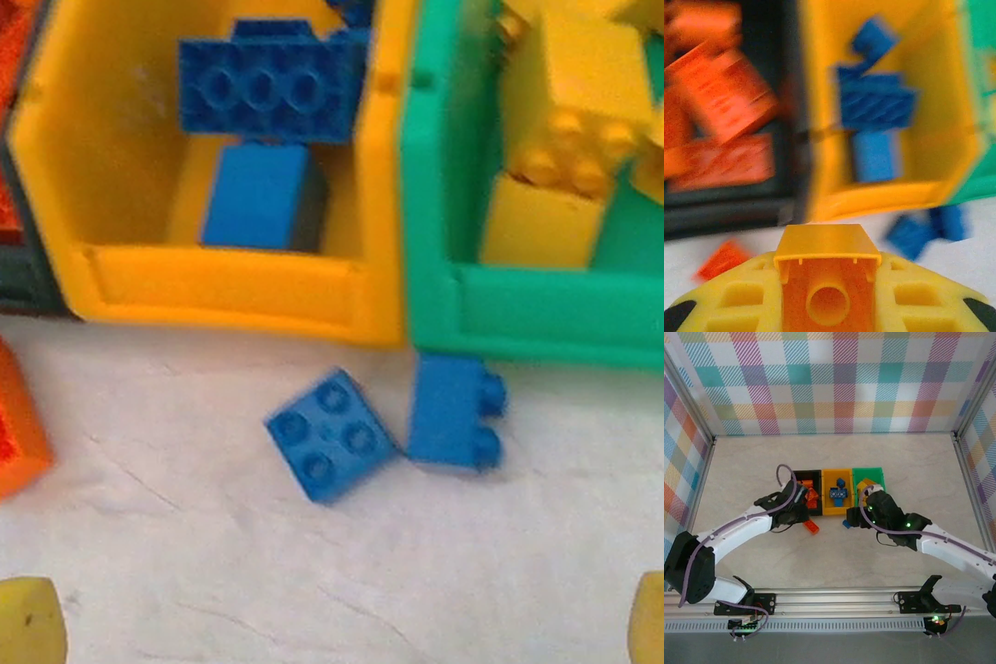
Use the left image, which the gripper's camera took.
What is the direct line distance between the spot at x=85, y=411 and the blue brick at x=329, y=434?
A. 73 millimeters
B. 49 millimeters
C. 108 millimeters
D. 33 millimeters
C.
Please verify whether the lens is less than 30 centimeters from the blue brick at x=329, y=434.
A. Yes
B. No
A.
